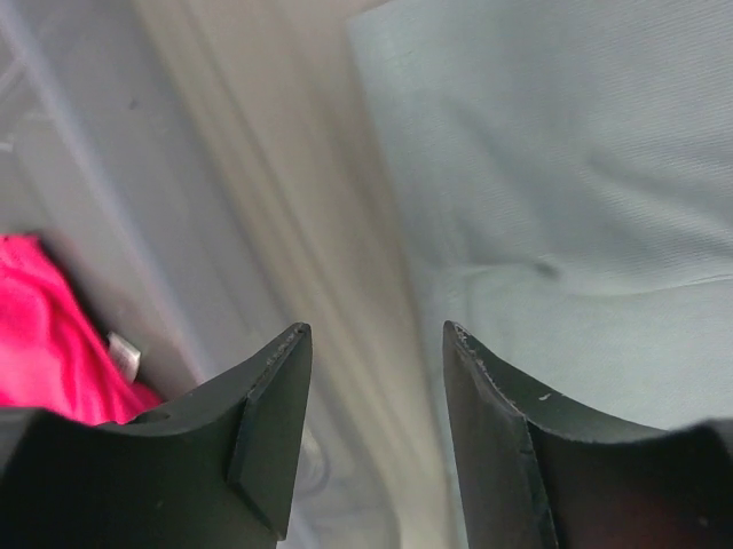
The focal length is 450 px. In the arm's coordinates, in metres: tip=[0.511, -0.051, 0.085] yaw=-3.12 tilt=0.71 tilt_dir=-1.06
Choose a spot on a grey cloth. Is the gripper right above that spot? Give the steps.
Grey cloth: pixel (556, 134)
Where the gripper would land: (427, 286)
Gap right in the picture: about 0.049 m
Gap up in the picture: about 0.065 m
Picture right, in the arm's axes = (cos(yaw), sin(yaw)) = (cos(-3.12), sin(-3.12)) = (-1.000, -0.022)
Picture up, in the arm's axes = (-sin(yaw), cos(yaw)) = (0.022, -1.000)
Move = gap right * picture right + gap up * picture up = 0.049 * (-1.000, -0.022) + 0.065 * (0.022, -1.000) = (-0.048, -0.066) m
Goal = tip + move = (0.511, -0.051) + (-0.048, -0.066) = (0.463, -0.117) m
Length of the move = sqrt((-0.048)^2 + (-0.066)^2) = 0.082 m
Lined up (within 0.02 m)? 0.082 >= 0.02, so no
